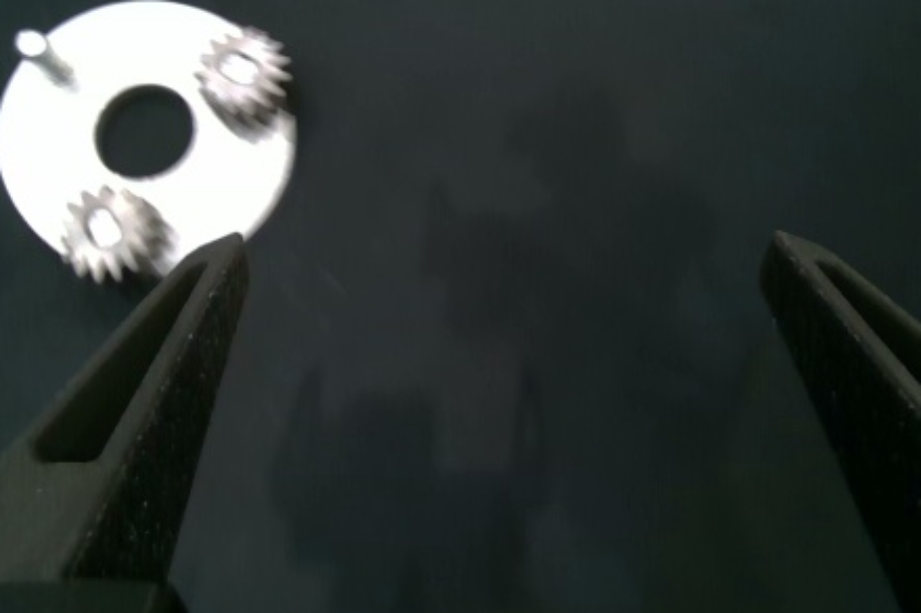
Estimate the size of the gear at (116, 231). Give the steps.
Actual size ≈ 3.8 cm
Endpoints: (108, 277), (125, 190)
Apparent size = √((125 − 108)² + (277 − 190)²) = 89 px
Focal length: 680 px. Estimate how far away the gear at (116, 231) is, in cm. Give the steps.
Depth = focal length × actual size / apparent size = 680 × 3.8 / 89 = 29.0 cm
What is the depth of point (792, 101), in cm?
36.4
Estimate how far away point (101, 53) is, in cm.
33.2
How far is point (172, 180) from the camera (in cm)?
32.5
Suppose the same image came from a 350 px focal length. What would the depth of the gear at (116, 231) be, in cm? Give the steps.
Depth = focal length × actual size / apparent size = 350 × 3.8 / 89 = 14.9 cm
